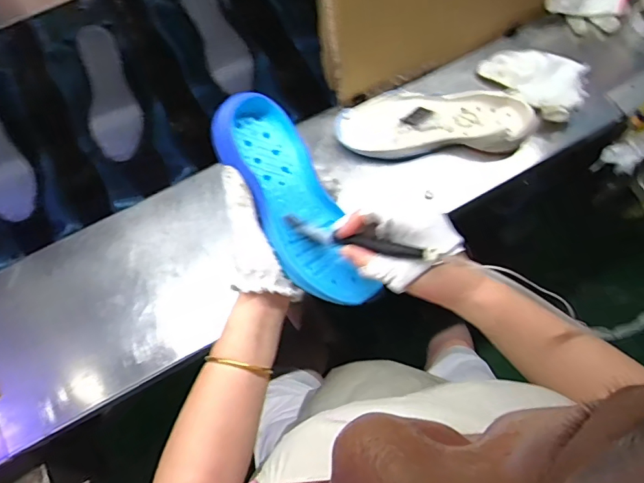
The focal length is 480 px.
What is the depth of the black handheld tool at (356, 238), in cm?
44.1
